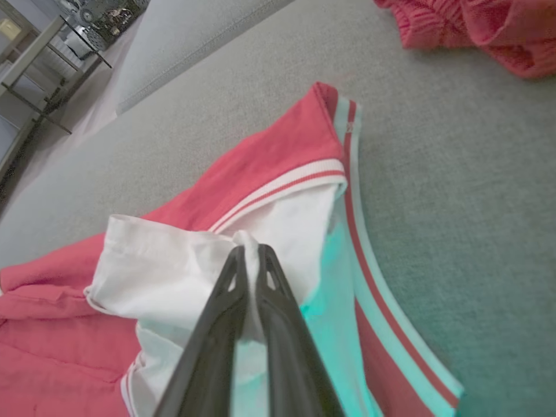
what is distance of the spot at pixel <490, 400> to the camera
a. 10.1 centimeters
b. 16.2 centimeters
a. 10.1 centimeters
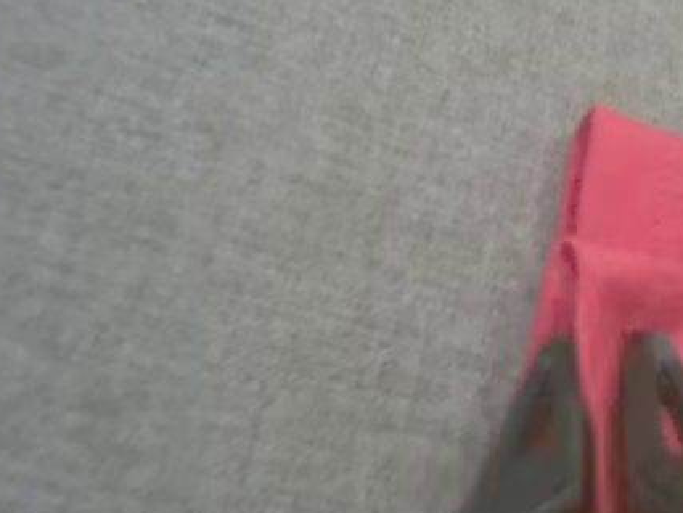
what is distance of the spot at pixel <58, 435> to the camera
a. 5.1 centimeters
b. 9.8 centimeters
b. 9.8 centimeters
